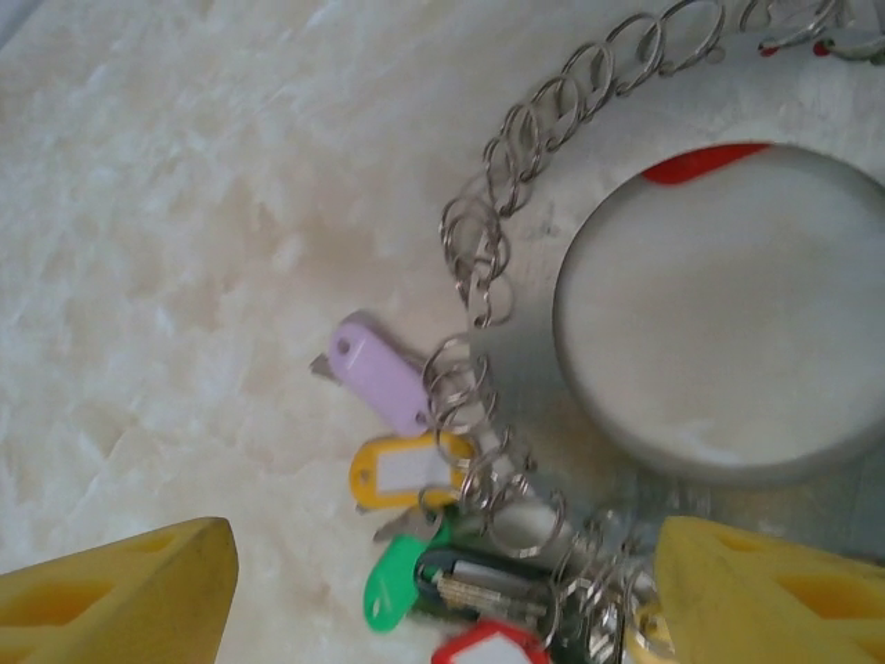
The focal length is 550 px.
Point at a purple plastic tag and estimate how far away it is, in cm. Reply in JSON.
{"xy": [385, 371], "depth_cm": 18.8}
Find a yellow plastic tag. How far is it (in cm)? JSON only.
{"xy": [408, 471], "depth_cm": 18.3}
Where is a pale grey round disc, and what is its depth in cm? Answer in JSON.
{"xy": [719, 305], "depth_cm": 14.2}
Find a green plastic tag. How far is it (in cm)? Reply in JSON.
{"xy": [394, 581], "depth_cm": 17.6}
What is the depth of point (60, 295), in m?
0.292
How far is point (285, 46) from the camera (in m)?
0.218
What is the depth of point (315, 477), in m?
0.204
